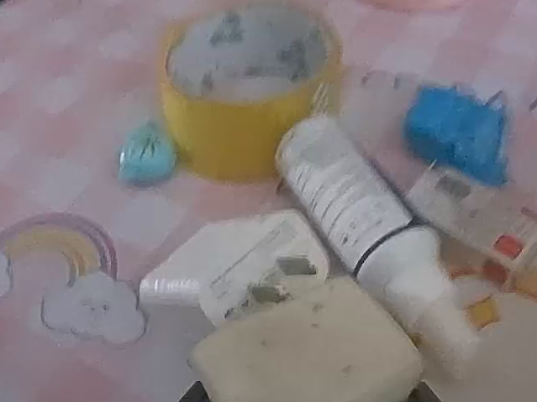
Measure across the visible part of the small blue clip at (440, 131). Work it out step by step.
Actual size ≈ 4.5 cm
Edge pixels: (404, 127), (504, 140)
Size in pixels = √((504 - 404)² + (140 - 127)²) = 101 px
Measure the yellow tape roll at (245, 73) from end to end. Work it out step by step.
Actual size ≈ 7.9 cm
Edge pixels: (164, 118), (340, 65)
Size in pixels = √((340 - 164)² + (118 - 65)²) = 184 px
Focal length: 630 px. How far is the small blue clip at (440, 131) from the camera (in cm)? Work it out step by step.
Distance = focal length × actual size / size in pixels = 630 × 4.5 / 101 = 28.1 cm
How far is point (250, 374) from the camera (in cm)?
13.3
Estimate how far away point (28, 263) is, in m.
0.244
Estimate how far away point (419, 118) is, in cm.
26.6
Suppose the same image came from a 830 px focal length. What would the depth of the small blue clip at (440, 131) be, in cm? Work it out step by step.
Distance = focal length × actual size / size in pixels = 830 × 4.5 / 101 = 37.0 cm
